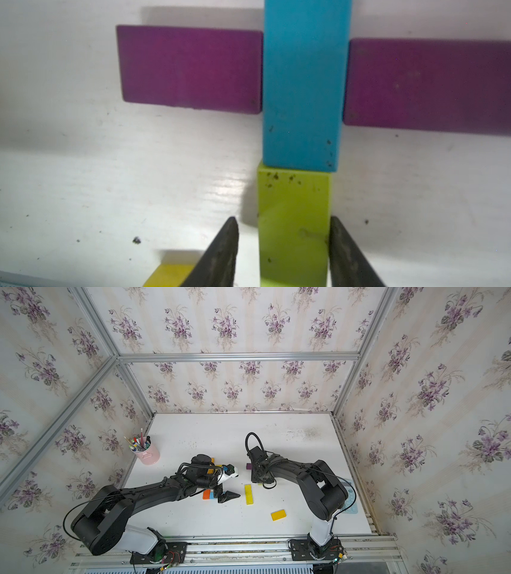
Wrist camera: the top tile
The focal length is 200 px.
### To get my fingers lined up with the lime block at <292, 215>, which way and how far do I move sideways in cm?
right by 0.5

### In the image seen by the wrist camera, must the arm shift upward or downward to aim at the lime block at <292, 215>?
up

